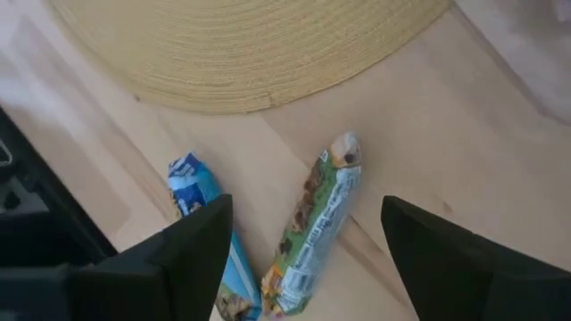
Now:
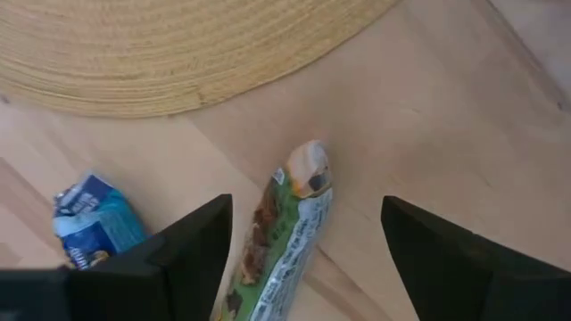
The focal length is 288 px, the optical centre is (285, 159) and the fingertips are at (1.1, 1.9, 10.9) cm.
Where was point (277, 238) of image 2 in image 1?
[320, 198]
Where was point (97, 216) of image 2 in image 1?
[195, 179]
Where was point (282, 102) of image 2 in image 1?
[329, 104]
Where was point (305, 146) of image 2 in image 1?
[344, 135]
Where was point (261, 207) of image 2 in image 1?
[310, 179]
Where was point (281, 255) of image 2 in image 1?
[322, 210]
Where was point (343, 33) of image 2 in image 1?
[375, 57]
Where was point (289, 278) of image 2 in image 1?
[327, 229]
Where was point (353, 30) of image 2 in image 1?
[383, 55]
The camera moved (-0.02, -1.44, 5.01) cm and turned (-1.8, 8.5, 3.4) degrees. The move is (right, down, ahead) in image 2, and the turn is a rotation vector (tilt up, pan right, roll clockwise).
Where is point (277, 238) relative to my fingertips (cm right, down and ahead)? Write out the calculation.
In image 1: (320, 198)
Lens distortion: small
Without the rotation = (320, 198) rotated by (1.8, -8.5, -3.4) degrees = (279, 188)
Disparity in y = 188 - 238 = -50 px
Pixels from centre = 188 - 159 = 29 px
Depth = (focal length * move down - pixels from centre * move ahead) / disparity = (288 * (-1.44) - 29 * 5.01) / (-50) = (-414.72 - 145.29) / (-50) = -560.01 / (-50) = 11.2 cm
Right of the camera = (x - centre x) * depth / focal length = (277 - 285) * 11.2 / 288 = -0.3 cm
Down from the camera = (y - centre y) * depth / focal length = (238 - 159) * 11.2 / 288 = 3.1 cm
From the fingertips = (right, down, depth) - fingertips = (-0.3, 3.1, 11.2) - (1.1, 1.9, 10.9) = (-1.4, 1.2, 0.3) cm
If I closed now, would that point be between the fingertips? maybe
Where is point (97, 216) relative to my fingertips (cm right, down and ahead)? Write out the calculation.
In image 1: (195, 179)
Lens distortion: small
Without the rotation = (195, 179) rotated by (1.8, -8.5, -3.4) degrees = (147, 178)
Disparity in x = 147 - 97 = 50 px
Pixels from centre = 147 - 285 = -138 px
Depth = (focal length * move right - pixels from centre * move ahead) / disparity = (288 * (-0.02) - (-138) * 5.01) / 50 = (-5.76 - (-691.38)) / 50 = 685.62 / 50 = 13.7 cm
Right of the camera = (x - centre x) * depth / focal length = (97 - 285) * 13.7 / 288 = -8.9 cm
Down from the camera = (y - centre y) * depth / focal length = (216 - 159) * 13.7 / 288 = 2.7 cm
From the fingertips = (right, down, depth) - fingertips = (-8.9, 2.7, 13.7) - (1.1, 1.9, 10.9) = (-10.0, 0.8, 2.8) cm
If I closed now, would that point be between the fingertips? no
